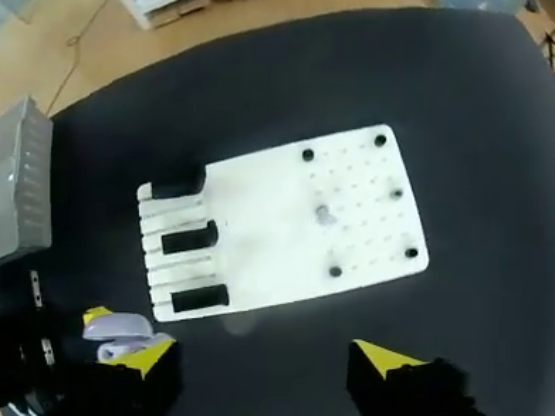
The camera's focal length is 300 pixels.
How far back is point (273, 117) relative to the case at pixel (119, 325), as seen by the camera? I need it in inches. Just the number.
7.3
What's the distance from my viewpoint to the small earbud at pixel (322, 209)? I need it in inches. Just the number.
10.6
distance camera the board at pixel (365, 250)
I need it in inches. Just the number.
11.2
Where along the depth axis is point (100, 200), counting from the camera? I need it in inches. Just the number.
13.4
